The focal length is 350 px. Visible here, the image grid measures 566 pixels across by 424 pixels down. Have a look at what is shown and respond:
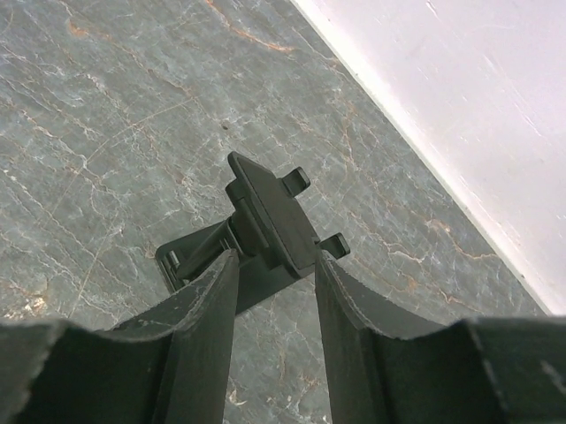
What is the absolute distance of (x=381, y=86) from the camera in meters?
0.439

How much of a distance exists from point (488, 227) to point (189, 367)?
0.443 meters

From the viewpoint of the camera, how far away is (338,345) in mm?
90

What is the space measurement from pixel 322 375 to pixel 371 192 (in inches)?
7.44

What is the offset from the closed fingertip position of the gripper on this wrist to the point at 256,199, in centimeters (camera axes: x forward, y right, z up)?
(1.8, -1.0, 2.7)

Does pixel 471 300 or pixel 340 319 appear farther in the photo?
pixel 471 300

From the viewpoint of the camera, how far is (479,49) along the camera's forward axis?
35.3 centimetres

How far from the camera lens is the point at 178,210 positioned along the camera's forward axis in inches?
10.78

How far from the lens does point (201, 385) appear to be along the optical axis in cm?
7.7

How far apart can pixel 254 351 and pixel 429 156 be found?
0.318 metres

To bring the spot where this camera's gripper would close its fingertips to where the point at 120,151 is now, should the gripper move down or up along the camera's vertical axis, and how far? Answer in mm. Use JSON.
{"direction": "up", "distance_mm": 70}

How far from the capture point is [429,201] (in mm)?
394

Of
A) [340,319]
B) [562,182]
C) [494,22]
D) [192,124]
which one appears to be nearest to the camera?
[340,319]

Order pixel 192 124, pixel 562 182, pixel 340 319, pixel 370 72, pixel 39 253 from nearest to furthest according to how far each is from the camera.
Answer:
pixel 340 319 < pixel 39 253 < pixel 192 124 < pixel 562 182 < pixel 370 72

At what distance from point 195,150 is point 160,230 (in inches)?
3.15

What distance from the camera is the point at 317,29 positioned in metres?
0.441

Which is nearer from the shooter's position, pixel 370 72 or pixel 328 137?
pixel 328 137

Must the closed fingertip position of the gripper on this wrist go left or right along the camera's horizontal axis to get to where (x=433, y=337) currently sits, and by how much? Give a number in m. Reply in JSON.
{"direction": "right", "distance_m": 0.020}

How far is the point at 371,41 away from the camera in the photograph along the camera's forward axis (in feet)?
1.407

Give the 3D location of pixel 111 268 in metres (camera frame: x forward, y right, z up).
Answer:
(0.238, -0.117, -0.039)

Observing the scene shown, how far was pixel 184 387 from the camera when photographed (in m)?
0.064

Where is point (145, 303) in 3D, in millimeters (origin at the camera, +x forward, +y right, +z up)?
(238, -94, -63)

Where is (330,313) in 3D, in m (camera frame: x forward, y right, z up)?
(0.103, 0.015, -0.030)

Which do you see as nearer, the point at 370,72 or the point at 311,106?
the point at 311,106

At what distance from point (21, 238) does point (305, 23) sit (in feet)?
1.281

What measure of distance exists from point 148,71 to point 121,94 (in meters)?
0.038

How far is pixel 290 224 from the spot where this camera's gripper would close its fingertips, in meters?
0.042
